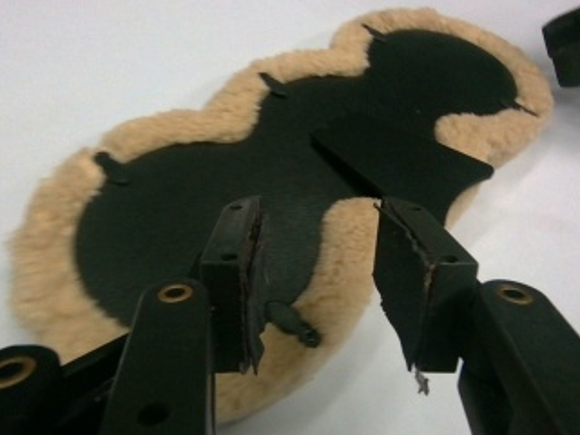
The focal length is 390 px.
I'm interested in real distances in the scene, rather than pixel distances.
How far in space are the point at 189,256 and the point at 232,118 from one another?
71 mm

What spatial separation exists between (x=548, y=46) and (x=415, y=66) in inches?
4.48

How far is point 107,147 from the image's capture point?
165 millimetres

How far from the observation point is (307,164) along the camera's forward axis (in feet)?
0.570

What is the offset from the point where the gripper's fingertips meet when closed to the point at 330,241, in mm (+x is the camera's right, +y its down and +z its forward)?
(7, 7, 34)

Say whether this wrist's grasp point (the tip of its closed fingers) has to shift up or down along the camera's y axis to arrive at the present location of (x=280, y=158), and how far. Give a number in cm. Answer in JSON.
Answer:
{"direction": "up", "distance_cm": 2.8}

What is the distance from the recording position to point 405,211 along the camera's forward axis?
0.309 feet

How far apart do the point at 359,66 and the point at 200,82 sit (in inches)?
3.90

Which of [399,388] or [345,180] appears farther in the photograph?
[345,180]

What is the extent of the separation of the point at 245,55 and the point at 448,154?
16.1 cm

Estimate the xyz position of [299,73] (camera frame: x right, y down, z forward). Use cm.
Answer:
(0.5, -7.7, 21.1)

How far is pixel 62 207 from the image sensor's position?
14.6 cm

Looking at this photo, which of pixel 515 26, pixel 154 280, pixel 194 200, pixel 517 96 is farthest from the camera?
pixel 515 26

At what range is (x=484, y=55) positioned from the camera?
24.4 cm

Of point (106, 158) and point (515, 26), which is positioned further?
point (515, 26)

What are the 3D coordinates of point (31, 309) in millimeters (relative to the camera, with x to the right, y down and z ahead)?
(-83, 29, 125)

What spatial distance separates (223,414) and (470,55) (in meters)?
0.241

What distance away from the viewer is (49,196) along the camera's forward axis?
0.148 meters

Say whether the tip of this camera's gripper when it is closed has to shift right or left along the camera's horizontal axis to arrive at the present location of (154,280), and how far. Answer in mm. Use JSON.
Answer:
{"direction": "left", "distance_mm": 54}

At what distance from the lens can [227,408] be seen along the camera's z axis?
11.8 centimetres

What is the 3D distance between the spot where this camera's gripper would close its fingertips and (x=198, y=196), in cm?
6.5

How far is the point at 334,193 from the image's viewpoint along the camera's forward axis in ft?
0.536

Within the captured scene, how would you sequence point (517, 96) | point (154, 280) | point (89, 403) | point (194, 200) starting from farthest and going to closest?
1. point (517, 96)
2. point (194, 200)
3. point (154, 280)
4. point (89, 403)

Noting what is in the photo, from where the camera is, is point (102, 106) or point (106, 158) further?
point (102, 106)

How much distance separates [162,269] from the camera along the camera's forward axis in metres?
0.136

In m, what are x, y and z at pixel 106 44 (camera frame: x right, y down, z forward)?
(-0.124, -0.117, 0.262)

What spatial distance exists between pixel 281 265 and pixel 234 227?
5.6 centimetres
